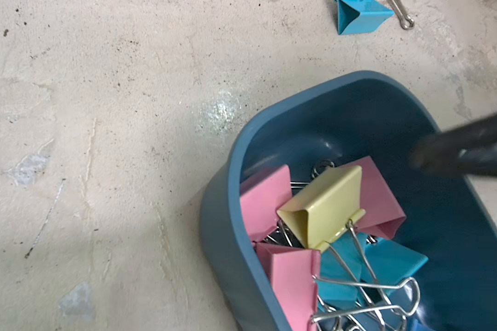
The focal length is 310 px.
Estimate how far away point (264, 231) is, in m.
0.18
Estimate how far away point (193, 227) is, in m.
0.18
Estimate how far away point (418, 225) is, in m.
0.21
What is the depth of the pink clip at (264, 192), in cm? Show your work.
Real span ≈ 3.3 cm
Opposite edges: (259, 172), (274, 228)
Apparent span = √((274 - 259)² + (228 - 172)²) = 58 px
Depth = focal length × real span / apparent span = 310 × 3.3 / 58 = 17.6 cm
